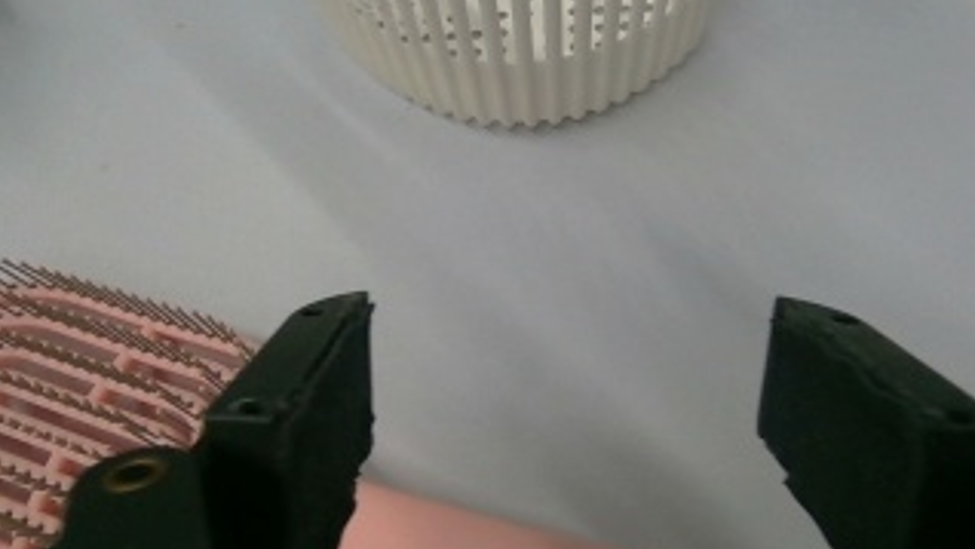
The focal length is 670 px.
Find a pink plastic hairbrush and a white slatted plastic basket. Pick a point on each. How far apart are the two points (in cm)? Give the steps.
Pink plastic hairbrush: at (32, 372), depth ~ 17.6 cm
White slatted plastic basket: at (519, 19), depth ~ 16.6 cm
Offset across the image ~ 15.7 cm
Depth offset = 17.6 - 16.6 = 1.0 cm
Straight-line distance = sqrt(offset across the image**2 + depth offset**2) = sqrt(15.7**2 + 1.0**2) = 15.7 cm
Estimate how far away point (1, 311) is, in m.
0.18
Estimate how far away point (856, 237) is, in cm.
18.2
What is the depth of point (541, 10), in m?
0.17
